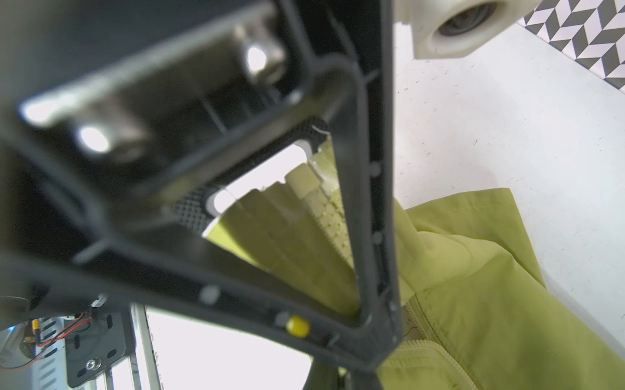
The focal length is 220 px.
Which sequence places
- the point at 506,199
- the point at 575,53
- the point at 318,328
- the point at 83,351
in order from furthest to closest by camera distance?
the point at 575,53 → the point at 83,351 → the point at 506,199 → the point at 318,328

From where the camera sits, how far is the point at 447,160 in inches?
12.47

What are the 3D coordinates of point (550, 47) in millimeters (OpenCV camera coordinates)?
(390, -249, 381)

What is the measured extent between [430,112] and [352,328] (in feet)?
1.235

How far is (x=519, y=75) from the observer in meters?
0.374

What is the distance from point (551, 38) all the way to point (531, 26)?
4.0cm

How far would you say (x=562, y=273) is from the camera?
0.238 meters

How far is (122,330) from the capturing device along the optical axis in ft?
0.964

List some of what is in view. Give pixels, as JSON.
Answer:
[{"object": "zipper", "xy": [330, 235]}]

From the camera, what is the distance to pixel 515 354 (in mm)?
182

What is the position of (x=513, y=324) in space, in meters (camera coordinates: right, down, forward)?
(0.160, 0.101, 0.188)

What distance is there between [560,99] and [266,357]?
0.550m

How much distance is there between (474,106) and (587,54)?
20.1 centimetres

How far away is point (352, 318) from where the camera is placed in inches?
2.88

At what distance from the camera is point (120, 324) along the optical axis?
0.298 metres

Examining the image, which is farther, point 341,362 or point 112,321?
point 112,321

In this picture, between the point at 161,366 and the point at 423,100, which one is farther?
the point at 423,100

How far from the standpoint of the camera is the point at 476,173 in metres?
0.303
